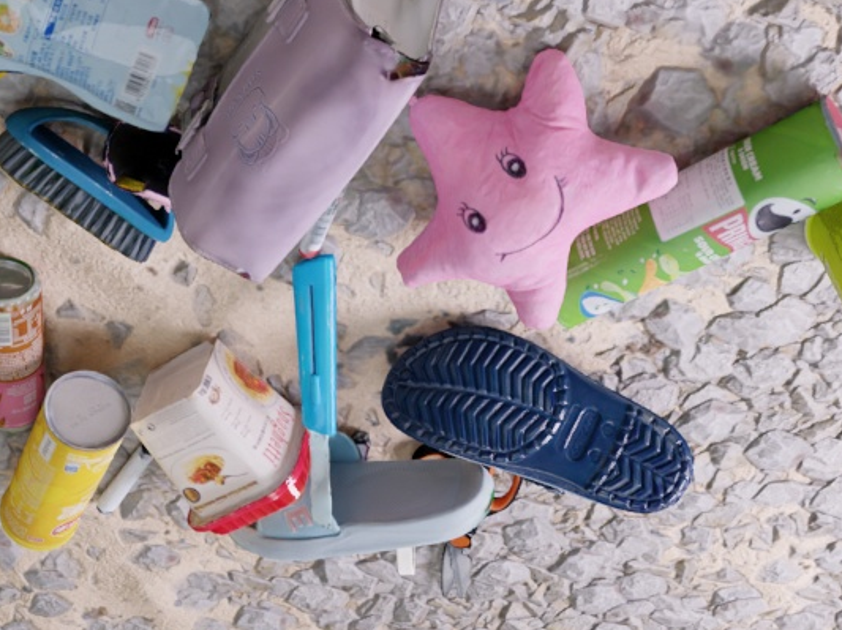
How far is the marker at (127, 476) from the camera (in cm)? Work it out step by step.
Edge pixels: (147, 451), (100, 513)
Physical size parallel to the image plane ≈ 6.8 cm
Size in the image = √((147 − 100)² + (513 − 451)²) = 78 px
Focal length ≈ 1450 px
Depth = focal length × physical size ÷ size in the image = 1450 × 6.8 ÷ 78 = 126.4 cm
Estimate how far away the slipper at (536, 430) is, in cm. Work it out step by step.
Edge pixels: (388, 371), (692, 473)
Physical size parallel to the image plane ≈ 25.7 cm
Size in the image = √((692 − 388)² + (473 − 371)²) = 321 px
Depth = focal length × physical size ÷ size in the image = 1450 × 25.7 ÷ 321 = 116.1 cm
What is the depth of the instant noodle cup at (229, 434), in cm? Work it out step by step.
Edge pixels: (175, 357), (263, 500)
Physical size parallel to the image plane ≈ 13.6 cm
Size in the image = √((263 − 175)² + (500 − 357)²) = 168 px
Depth = focal length × physical size ÷ size in the image = 1450 × 13.6 ÷ 168 = 117.4 cm
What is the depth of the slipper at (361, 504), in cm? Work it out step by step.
Edge pixels: (232, 535), (489, 504)
Physical size parallel to the image plane ≈ 21.4 cm
Size in the image = √((489 − 232)² + (535 − 504)²) = 259 px
Depth = focal length × physical size ÷ size in the image = 1450 × 21.4 ÷ 259 = 119.8 cm
